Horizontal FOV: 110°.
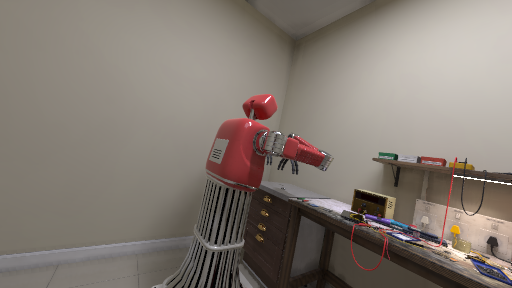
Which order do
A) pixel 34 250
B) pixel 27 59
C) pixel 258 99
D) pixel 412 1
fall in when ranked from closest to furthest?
pixel 258 99, pixel 27 59, pixel 34 250, pixel 412 1

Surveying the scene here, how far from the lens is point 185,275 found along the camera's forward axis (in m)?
0.89

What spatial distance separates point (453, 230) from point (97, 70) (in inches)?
93.76

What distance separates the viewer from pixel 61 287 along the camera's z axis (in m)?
1.07

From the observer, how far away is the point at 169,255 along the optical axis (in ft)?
5.11

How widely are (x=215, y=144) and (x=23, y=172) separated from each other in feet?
4.05

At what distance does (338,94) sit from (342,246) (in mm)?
1312

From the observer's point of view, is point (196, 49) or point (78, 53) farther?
point (196, 49)

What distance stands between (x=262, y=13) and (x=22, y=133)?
223.8 centimetres

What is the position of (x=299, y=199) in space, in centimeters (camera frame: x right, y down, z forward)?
(29.7, 37.9, 123.4)

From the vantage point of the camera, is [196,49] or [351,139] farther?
[196,49]

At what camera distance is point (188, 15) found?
158.8 cm

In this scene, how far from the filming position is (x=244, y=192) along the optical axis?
0.90 meters

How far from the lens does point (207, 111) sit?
68.97 inches

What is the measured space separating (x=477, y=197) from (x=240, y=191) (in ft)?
4.06

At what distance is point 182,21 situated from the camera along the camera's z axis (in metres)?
1.56

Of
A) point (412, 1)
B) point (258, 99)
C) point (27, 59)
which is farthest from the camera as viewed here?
point (412, 1)

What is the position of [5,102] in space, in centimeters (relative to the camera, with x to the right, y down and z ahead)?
(-146.3, -24.2, 105.7)

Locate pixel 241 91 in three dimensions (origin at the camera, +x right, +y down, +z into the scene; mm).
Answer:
(-156, -566, 1949)

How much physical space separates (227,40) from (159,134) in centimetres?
113.1

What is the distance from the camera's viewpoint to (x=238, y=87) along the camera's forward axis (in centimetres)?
192.5

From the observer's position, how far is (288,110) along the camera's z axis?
7.278 ft
